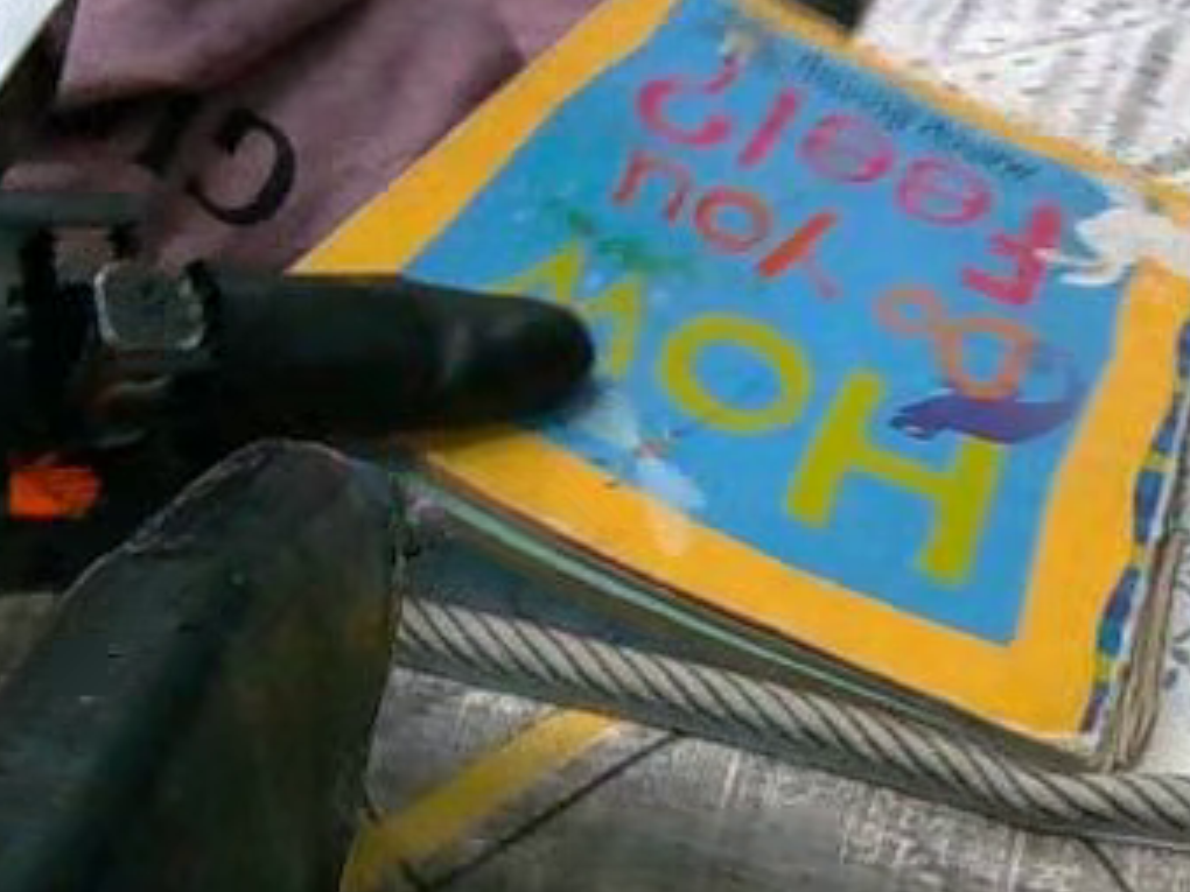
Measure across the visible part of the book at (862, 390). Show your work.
Real span ~ 17.7 cm
Endpoints: (408, 172), (1168, 537)
Span in pixels = sqrt((1168 - 408)**2 + (537 - 172)**2) = 843 px
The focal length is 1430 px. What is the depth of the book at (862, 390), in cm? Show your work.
Depth = focal length * real span / span in pixels = 1430 * 17.7 / 843 = 30.0 cm
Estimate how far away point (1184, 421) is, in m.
0.31
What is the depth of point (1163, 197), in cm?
38.1
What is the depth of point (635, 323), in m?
0.30
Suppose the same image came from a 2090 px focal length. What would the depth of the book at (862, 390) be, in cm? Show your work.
Depth = focal length * real span / span in pixels = 2090 * 17.7 / 843 = 43.9 cm
